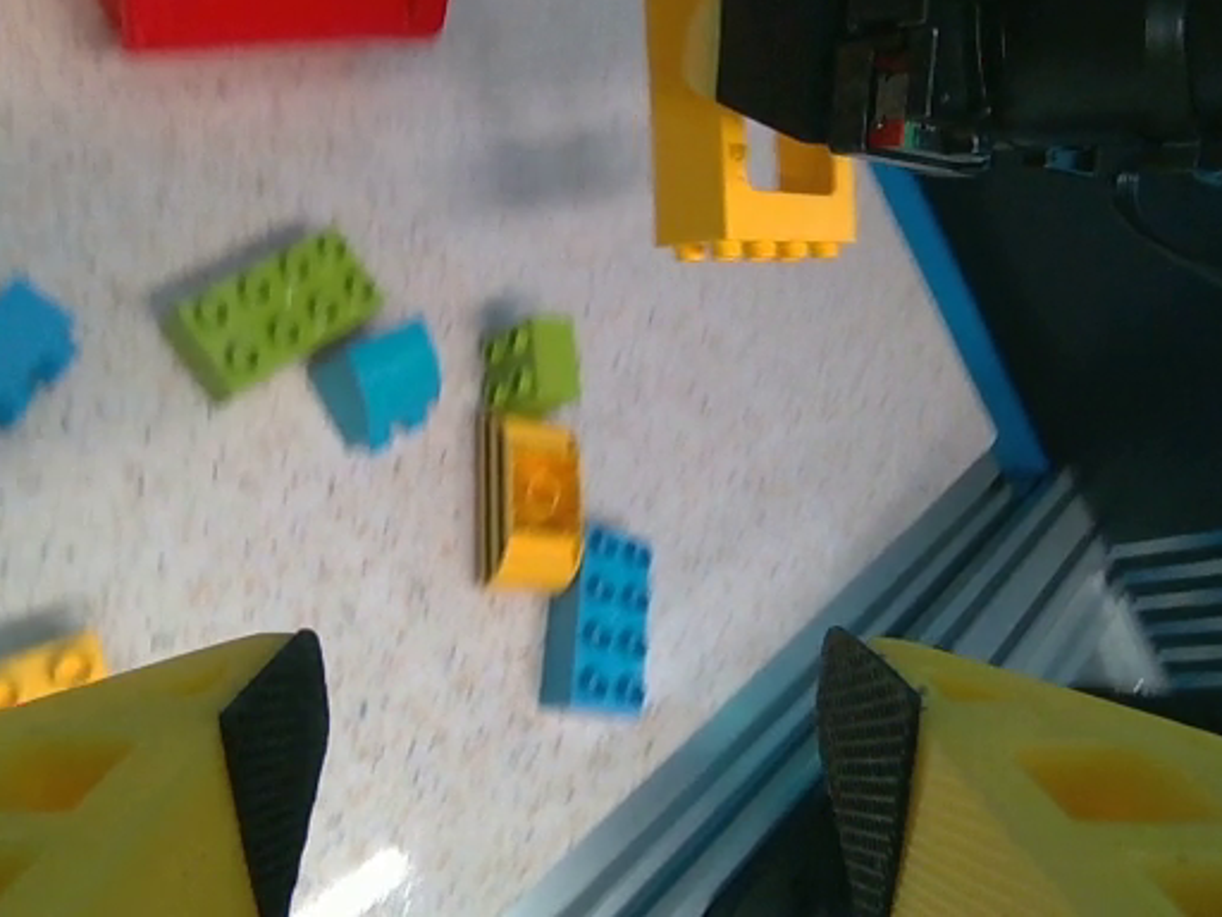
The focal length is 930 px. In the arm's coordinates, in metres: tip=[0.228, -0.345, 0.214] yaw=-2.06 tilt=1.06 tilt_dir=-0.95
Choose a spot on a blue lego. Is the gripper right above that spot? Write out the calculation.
Blue lego: at (597, 614)
Spot straight below the gripper: (95, 723)
Gap right in the picture: about 0.153 m
Gap up in the picture: about 0.041 m
Picture right, in the arm's axes = (cos(yaw), sin(yaw)) = (cos(-2.06), sin(-2.06)) = (-0.470, -0.883)
Picture up, in the arm's axes = (-sin(yaw), cos(yaw)) = (0.883, -0.470)
Move = gap right * picture right + gap up * picture up = 0.153 * (-0.470, -0.883) + 0.041 * (0.883, -0.470) = (-0.036, -0.154) m
Goal = tip + move = (0.228, -0.345) + (-0.036, -0.154) = (0.192, -0.499) m
Length of the move = sqrt((-0.036)^2 + (-0.154)^2) = 0.158 m
Lined up (within 0.02 m)? 0.158 >= 0.02, so no
